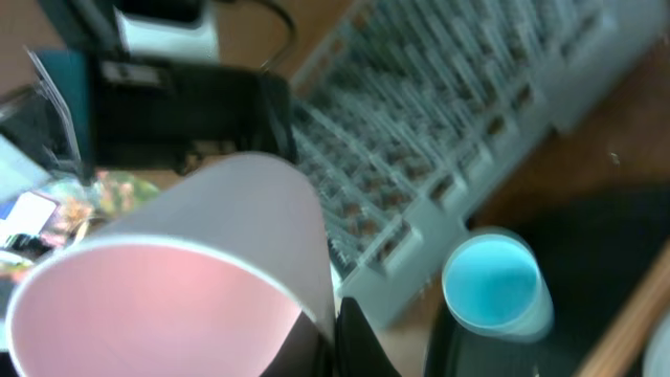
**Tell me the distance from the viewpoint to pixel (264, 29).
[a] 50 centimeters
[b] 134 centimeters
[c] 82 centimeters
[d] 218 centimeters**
c

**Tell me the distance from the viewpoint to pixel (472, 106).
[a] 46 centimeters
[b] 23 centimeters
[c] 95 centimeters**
a

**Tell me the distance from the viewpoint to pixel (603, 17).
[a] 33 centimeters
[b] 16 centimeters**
a

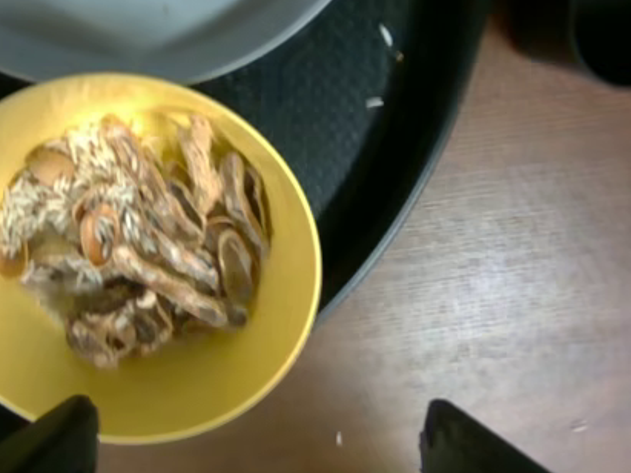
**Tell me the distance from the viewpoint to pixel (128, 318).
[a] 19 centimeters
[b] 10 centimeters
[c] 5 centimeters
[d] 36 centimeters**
a

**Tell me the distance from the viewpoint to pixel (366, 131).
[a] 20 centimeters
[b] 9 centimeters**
a

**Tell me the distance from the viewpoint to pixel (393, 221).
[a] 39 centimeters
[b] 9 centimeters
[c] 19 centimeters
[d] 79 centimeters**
c

